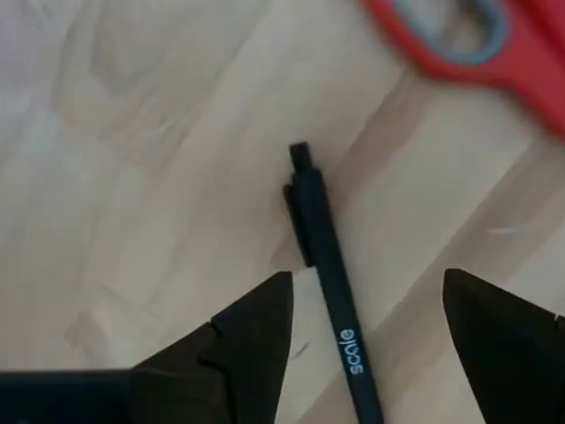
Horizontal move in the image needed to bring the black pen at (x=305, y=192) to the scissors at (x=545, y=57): right.
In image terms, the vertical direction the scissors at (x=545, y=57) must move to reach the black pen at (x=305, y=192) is down.
